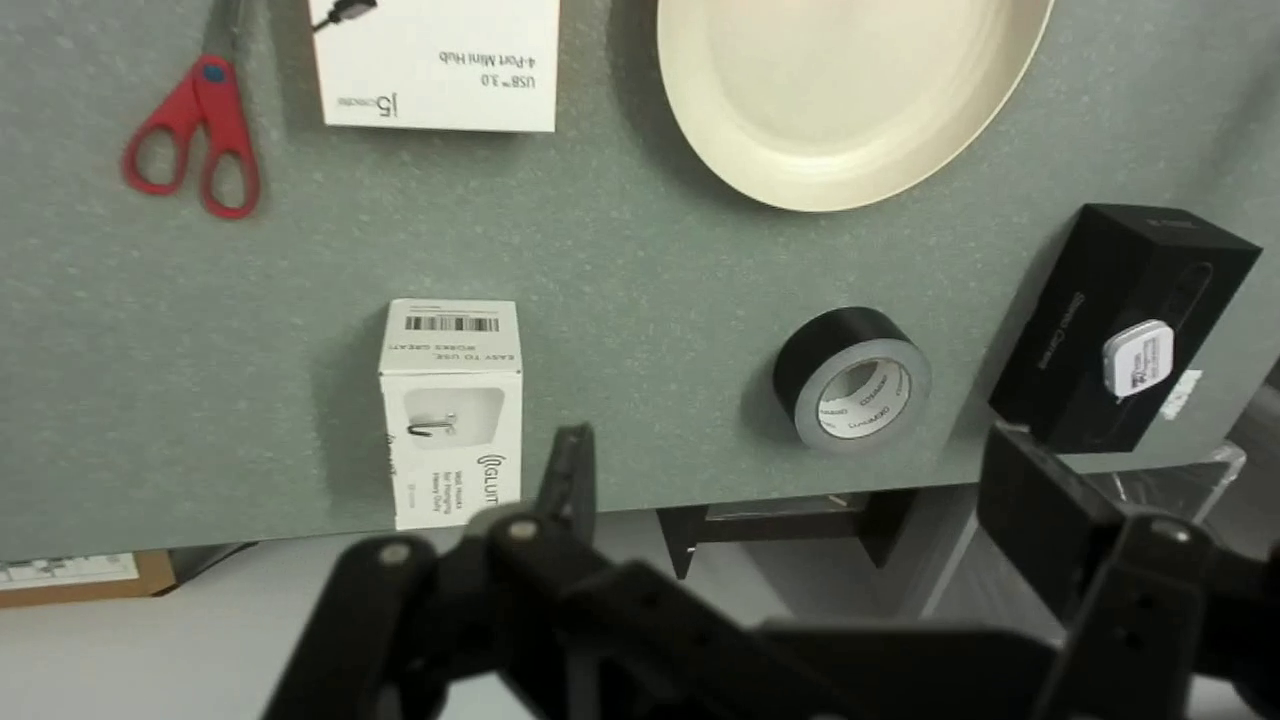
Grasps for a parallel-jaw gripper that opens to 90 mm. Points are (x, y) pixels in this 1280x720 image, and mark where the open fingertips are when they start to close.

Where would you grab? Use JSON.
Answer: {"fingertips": [[765, 420], [833, 393]]}

